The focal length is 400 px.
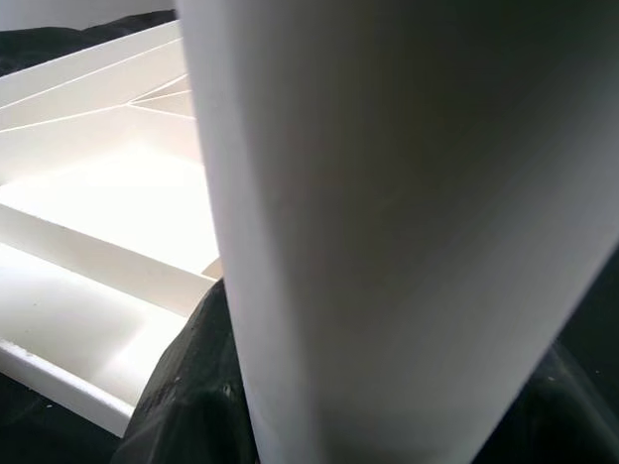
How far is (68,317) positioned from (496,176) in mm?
171

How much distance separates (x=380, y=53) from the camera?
39 millimetres

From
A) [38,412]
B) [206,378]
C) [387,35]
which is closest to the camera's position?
[387,35]

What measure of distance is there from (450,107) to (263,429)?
5.3 centimetres

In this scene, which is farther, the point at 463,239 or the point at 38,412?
the point at 38,412

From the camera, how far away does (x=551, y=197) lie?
0.048m

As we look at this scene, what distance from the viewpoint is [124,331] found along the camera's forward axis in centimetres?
15.9

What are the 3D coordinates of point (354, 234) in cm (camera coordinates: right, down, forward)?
(0.5, 0.0, 4.9)

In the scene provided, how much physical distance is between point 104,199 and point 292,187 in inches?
8.46

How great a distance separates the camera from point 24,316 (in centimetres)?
16.1

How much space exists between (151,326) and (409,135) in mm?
149

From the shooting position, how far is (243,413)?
6.1 centimetres

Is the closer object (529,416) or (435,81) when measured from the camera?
(435,81)

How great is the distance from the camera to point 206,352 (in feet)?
0.202

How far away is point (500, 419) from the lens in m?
0.063

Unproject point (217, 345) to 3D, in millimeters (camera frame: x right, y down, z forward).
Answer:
(-14, 18, 63)

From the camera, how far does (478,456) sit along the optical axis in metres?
0.063

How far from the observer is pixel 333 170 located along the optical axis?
1.79 inches

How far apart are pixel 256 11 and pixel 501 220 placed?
3.6 cm

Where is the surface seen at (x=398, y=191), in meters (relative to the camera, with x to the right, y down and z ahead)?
(0.010, -0.005, 0.046)

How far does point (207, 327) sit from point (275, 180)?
1.18 inches

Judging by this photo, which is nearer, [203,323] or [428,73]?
[428,73]

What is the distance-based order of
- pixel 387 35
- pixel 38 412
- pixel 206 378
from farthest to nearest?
pixel 38 412
pixel 206 378
pixel 387 35
